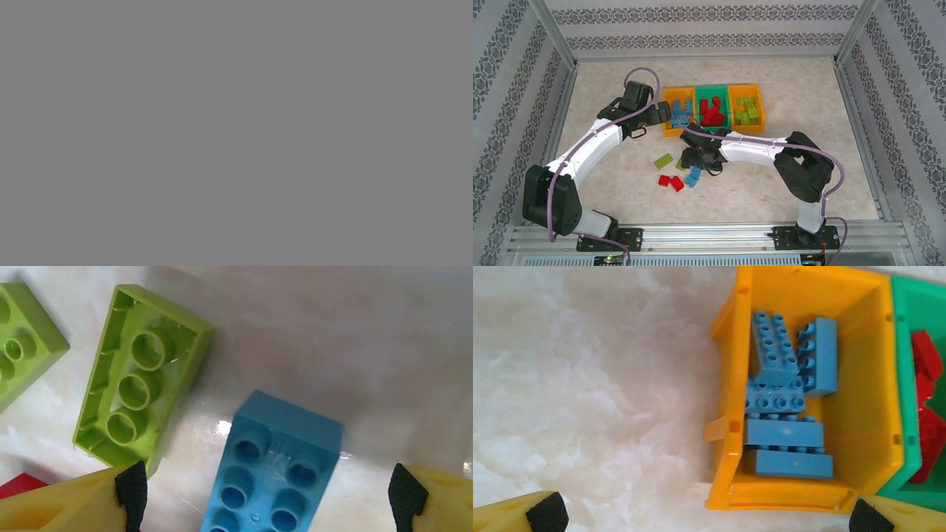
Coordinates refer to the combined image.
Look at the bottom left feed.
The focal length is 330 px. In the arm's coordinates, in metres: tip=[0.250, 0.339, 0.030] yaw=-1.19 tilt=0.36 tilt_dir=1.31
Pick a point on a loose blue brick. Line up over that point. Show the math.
Loose blue brick: at (273, 479)
Where the gripper would land: (268, 476)
Gap right in the image ~ 0.002 m
Gap up in the image ~ -0.001 m
Image right, in the arm's axes = (cos(yaw), sin(yaw)) = (cos(-1.19), sin(-1.19)) = (0.372, -0.928)
Image up, in the arm's axes = (-sin(yaw), cos(yaw)) = (0.928, 0.372)
Move = gap right * image right + gap up * image up = 0.002 * (0.372, -0.928) + (-0.001) * (0.928, 0.372) = (0.000, -0.002) m
Goal = tip + move = (0.250, 0.339) + (0.000, -0.002) = (0.250, 0.337) m
Distance to move = sqrt(0.000**2 + (-0.002)**2) = 0.002 m
Lined up to begin with (within 0.02 m)? 0.002 < 0.02, so yes
